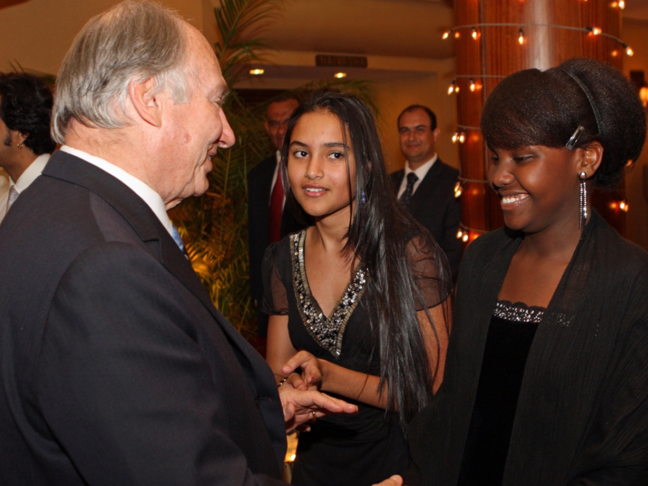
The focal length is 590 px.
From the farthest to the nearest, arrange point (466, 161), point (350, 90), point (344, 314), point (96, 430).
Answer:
1. point (350, 90)
2. point (466, 161)
3. point (344, 314)
4. point (96, 430)

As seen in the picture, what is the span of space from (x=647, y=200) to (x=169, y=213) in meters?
7.25

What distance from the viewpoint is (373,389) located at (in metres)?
1.80

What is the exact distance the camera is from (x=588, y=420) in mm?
1332

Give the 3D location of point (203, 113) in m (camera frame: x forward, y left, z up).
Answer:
(1.16, 0.24, 0.25)

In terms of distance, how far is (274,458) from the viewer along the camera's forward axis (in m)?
1.19

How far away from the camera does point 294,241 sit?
2145 millimetres

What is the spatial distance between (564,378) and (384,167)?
0.92 m

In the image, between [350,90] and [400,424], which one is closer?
[400,424]

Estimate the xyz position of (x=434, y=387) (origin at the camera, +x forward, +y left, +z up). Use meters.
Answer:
(1.86, -0.35, -0.45)

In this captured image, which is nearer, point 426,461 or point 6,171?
point 426,461

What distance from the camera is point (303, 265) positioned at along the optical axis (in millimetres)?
2049

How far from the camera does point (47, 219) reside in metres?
0.91

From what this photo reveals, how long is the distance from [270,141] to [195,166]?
12.6 feet

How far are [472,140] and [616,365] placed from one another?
1.40 metres

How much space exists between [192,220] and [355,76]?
17.8ft

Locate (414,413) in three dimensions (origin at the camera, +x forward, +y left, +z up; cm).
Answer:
(182, -28, -52)

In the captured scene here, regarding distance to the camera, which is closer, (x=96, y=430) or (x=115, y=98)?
(x=96, y=430)

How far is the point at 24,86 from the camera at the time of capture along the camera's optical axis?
3.32 meters

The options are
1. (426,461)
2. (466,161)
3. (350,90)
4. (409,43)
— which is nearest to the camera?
(426,461)

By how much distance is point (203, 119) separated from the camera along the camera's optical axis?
1162 mm

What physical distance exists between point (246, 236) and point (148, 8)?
377 cm

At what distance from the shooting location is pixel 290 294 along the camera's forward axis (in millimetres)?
2028
